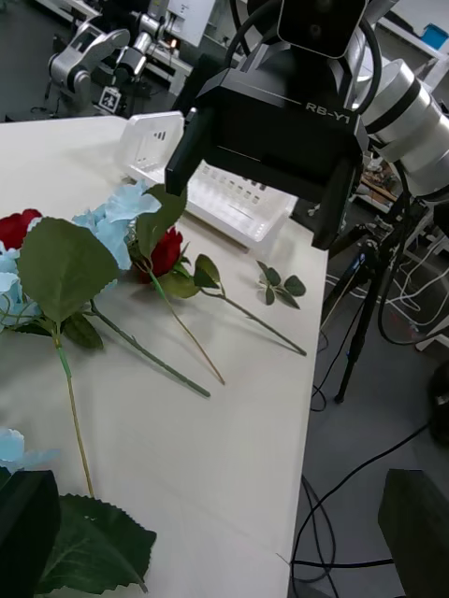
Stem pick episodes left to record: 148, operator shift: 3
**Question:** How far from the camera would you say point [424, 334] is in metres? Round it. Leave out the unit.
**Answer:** 3.0

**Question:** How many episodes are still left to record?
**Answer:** 148 episodes left

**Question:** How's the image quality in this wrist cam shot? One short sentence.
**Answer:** The scene is evenly lit and readable, but a bit soft and grainy.

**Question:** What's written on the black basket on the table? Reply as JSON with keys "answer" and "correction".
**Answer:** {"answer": null, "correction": "The basket on the table is white, not black."}

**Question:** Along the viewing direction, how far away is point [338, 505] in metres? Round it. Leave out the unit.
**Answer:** 1.4

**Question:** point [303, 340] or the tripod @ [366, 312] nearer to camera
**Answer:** point [303, 340]

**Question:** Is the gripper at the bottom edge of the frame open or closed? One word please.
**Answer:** Open

